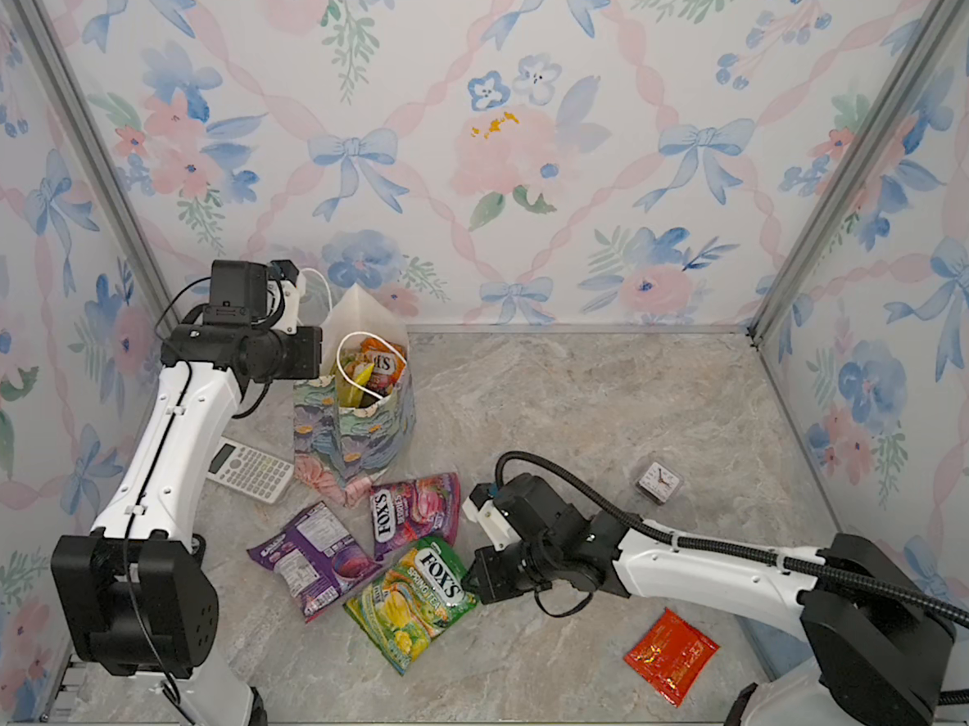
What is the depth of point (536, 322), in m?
1.271
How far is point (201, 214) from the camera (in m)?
1.067
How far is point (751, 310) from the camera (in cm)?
124.2
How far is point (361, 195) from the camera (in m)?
1.043
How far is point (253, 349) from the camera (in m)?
0.610
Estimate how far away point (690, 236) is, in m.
1.107
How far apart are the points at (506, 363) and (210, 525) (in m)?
0.601
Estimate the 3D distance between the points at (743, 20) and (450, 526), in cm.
82.2
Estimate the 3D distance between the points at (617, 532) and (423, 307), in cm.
71.8
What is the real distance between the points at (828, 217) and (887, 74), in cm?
21.8
